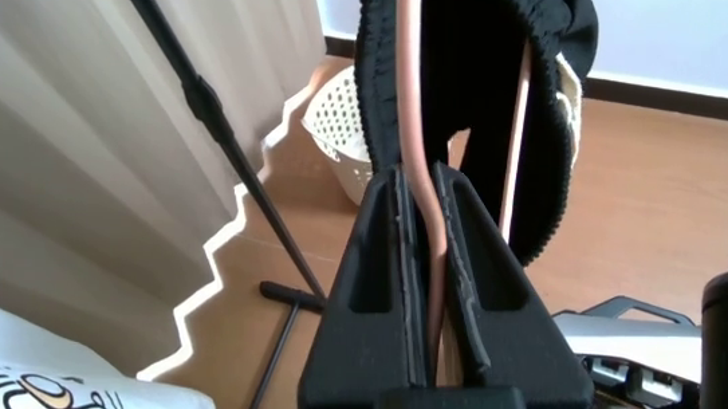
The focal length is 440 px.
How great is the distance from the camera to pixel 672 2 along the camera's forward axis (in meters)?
1.166

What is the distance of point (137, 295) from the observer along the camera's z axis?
3.407ft

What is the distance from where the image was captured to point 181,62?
0.460 metres

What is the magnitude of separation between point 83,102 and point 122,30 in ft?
0.474

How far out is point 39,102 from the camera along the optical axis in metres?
0.711

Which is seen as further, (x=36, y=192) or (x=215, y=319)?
(x=215, y=319)

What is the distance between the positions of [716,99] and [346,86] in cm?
118.0

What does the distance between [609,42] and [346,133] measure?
88.6 centimetres

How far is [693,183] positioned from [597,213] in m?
0.320

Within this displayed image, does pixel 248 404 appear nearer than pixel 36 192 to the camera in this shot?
No

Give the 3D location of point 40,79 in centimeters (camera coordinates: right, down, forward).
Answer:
(-50.6, -19.6, 70.2)

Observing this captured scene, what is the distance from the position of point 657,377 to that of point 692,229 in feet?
2.023

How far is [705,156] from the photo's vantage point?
1.303 metres

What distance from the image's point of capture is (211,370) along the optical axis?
114.9cm

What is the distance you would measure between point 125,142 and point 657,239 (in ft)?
4.463

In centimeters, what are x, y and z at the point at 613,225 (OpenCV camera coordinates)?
(73.2, 6.3, 123.4)

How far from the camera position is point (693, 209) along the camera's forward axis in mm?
1221

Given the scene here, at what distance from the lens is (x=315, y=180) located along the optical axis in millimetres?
1415

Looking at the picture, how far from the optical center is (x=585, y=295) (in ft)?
3.741

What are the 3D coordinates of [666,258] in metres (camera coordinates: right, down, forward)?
(0.841, 0.149, 1.158)
